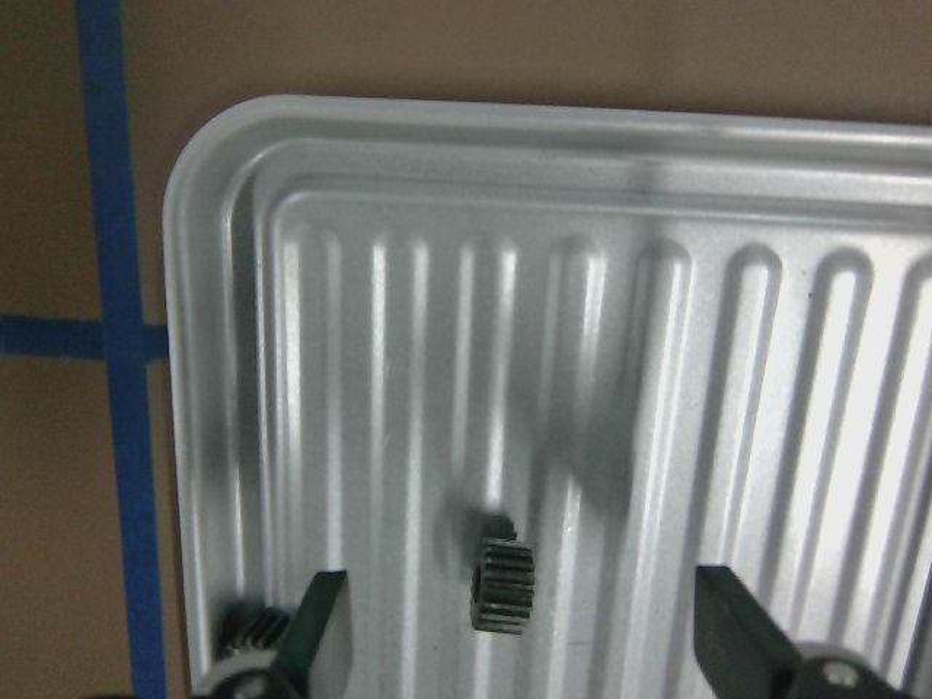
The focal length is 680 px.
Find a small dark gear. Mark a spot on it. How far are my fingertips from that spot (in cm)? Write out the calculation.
Where the fingertips would meet: at (518, 593), depth: about 16.0 cm
Small dark gear: at (503, 578), depth: about 15.7 cm
Ahead = object depth - fingertip depth = 15.7 - 16.0 = -0.3 cm
Right of the fingertips: about -0.4 cm
Down from the fingertips: about -0.5 cm
Total distance = sqrt(ahead^2 + right^2 + down^2) = sqrt((-0.3)^2 + (-0.4)^2 + (-0.5)^2) = 0.7 cm
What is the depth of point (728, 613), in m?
0.128
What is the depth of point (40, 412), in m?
0.174
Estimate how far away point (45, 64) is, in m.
0.153
